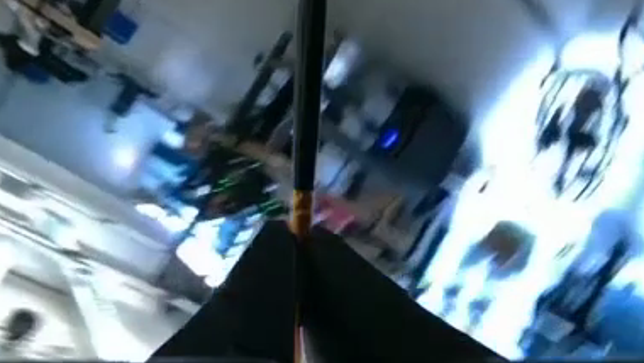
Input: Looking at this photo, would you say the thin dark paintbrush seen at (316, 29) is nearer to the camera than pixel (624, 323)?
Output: yes
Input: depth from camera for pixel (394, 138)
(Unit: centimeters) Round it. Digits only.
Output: 330
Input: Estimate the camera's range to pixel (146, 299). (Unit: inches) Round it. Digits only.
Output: 210
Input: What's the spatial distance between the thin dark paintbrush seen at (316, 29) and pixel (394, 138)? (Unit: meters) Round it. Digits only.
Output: 3.24
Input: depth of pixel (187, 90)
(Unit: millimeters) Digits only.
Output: 4815
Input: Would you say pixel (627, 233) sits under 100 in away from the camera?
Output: no
